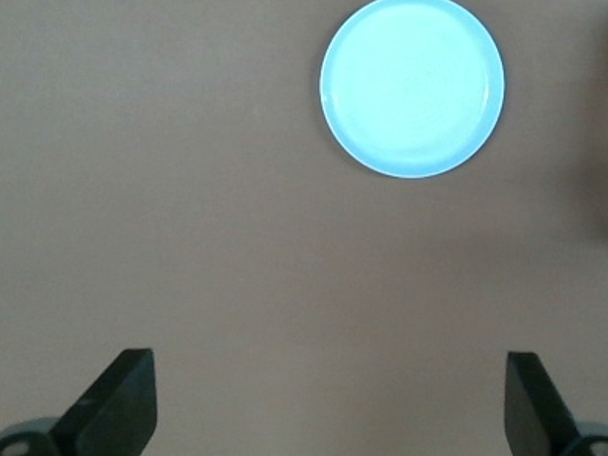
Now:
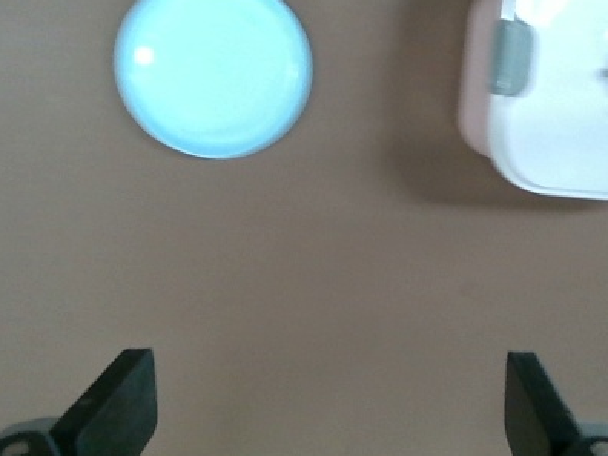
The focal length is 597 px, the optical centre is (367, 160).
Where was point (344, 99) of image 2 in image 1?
[537, 125]
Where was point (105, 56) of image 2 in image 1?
[308, 71]
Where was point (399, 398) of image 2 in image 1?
hidden
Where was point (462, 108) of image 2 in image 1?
out of view
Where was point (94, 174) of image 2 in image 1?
[288, 183]
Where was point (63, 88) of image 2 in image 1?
[268, 100]
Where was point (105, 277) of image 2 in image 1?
[289, 283]
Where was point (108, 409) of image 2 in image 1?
on the gripper
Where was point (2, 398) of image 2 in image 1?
[190, 384]
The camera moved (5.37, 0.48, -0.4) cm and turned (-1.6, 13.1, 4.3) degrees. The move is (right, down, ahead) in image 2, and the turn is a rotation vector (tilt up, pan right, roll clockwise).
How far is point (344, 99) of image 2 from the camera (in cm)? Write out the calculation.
In image 1: (537, 125)
Lens distortion: small
Without the rotation = (537, 125) rotated by (1.6, -13.1, -4.3) degrees = (393, 103)
Disparity in x = 393 − 344 = 49 px
Pixels from centre = 393 − 367 = 26 px
Depth = (focal length × move right − pixels from centre × move ahead) / disparity = (597 × 5.37 − 26 × (-0.4)) / 49 = (3205.89 − (-10.4)) / 49 = 3216.29 / 49 = 65.6 cm
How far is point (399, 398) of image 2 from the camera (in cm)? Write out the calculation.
In image 1: hidden, so can't triangulate
Estimated depth ≈ 71.4 cm
